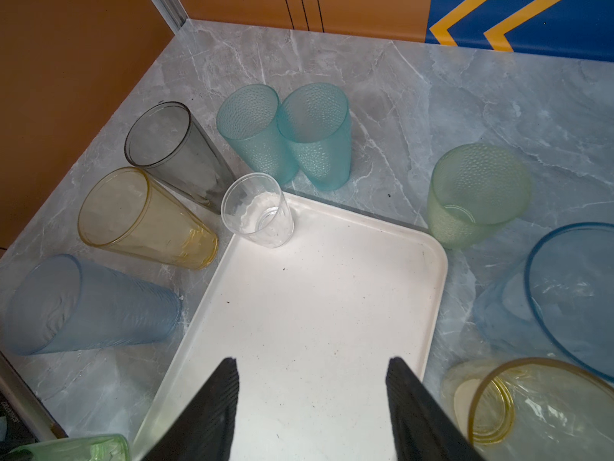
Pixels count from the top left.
1. Could you estimate how far the table at (475, 100) is from the camera? Roughly is fine.
14 inches.
2. Checking: how far is the spot at pixel (218, 422) from the spot at pixel (72, 419)? Roughly is fine.
17 inches.
3. Which is farther out, the spot at pixel (512, 317) or the spot at pixel (234, 61)?
The spot at pixel (234, 61).
